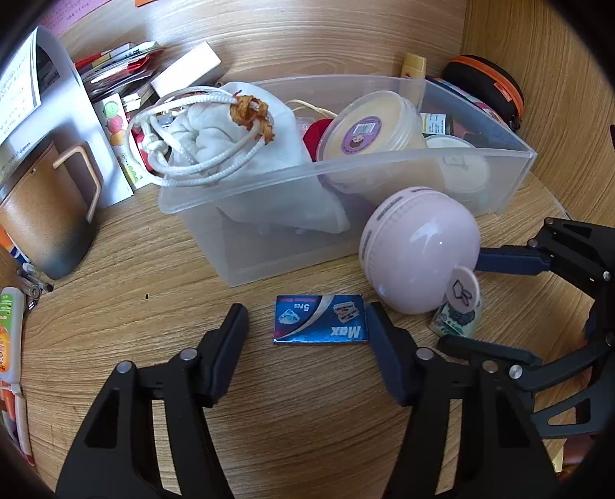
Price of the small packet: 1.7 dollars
**Question:** Now determine: the spot at (x=278, y=59) or the spot at (x=235, y=126), which is farther from the camera? Tell me briefly.
**Answer:** The spot at (x=278, y=59), I'd say.

**Question:** Which one is deeper in the image, the spot at (x=131, y=174) or the flat blue packet seen at (x=320, y=319)? Tell me briefly.
**Answer:** The spot at (x=131, y=174) sits farther back.

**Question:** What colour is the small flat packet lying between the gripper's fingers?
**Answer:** Mostly blue

**Question:** Work out how far the spot at (x=235, y=126) is from the desk seen at (x=308, y=415). A rough figure will do. Tell me briefly.
**Answer:** About 5 inches apart.

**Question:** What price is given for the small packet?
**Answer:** The small packet is priced at 1.7 dollars.

**Question:** The desk seen at (x=308, y=415) is how far from the camera? A rough figure will do. Tell me briefly.
**Answer:** 4 inches or so.

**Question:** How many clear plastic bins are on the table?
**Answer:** One

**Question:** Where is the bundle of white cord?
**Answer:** The white cord is in the clear plastic bin, at its left end.

